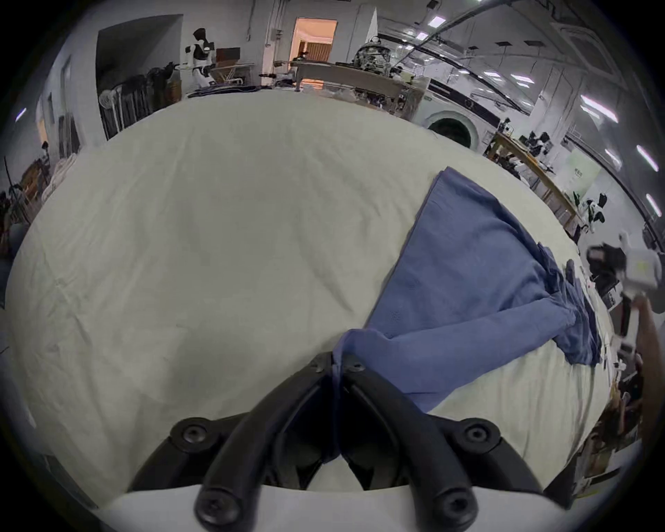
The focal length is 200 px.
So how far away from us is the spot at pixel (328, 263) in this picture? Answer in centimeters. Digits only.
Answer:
15
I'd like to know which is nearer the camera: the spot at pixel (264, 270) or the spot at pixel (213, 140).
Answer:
spot at pixel (264, 270)
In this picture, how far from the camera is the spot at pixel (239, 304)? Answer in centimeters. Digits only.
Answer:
12
